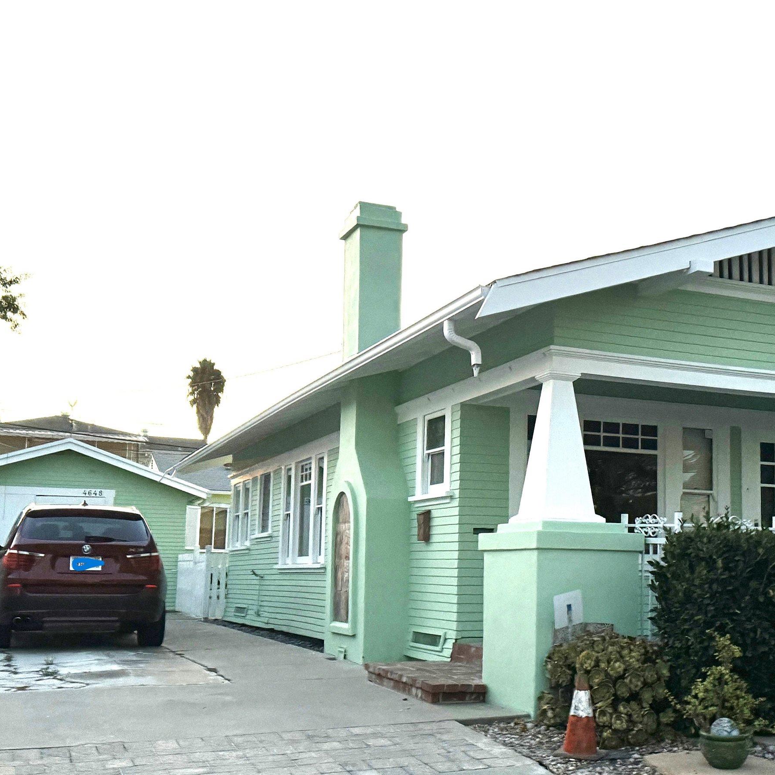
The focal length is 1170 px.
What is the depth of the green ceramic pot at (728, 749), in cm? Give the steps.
Edge pixels: (699, 745), (751, 745)
Physical size ≈ 34.0 cm
Apparent size = 751 - 699 = 52 px
Distance from the camera = focal length · physical size / apparent size = 1170 · 34.0 / 52 = 765.0 cm
